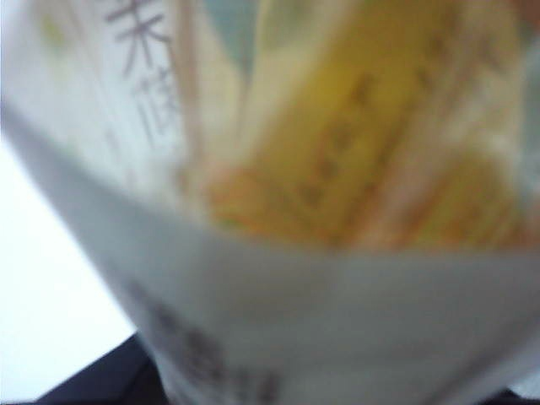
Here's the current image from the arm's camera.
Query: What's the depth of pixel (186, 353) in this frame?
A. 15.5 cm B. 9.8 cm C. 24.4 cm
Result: B
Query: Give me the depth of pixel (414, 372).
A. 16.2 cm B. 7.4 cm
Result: B
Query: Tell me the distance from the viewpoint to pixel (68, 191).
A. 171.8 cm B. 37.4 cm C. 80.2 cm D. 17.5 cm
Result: B
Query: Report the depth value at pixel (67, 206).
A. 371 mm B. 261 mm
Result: A
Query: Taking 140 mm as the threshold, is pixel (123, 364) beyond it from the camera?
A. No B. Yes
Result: A
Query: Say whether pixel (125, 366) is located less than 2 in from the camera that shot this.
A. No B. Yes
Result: A
